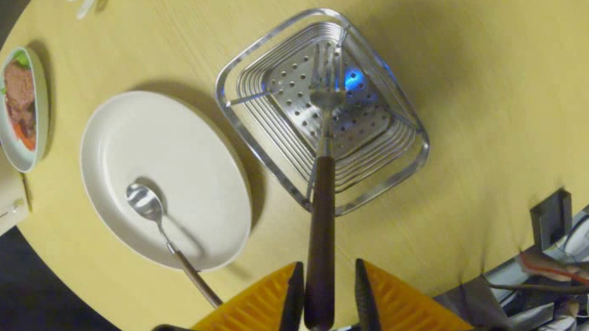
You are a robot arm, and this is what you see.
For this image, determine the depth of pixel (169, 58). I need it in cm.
Maybe 22.2 centimetres.
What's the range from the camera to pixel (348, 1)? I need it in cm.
That's 18.5 centimetres.
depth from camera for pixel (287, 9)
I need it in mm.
195 millimetres, roughly.
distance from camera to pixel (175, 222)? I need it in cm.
Estimated at 27.7 centimetres.
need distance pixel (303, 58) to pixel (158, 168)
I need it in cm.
About 17.8 centimetres.
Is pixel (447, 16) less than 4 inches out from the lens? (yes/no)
no
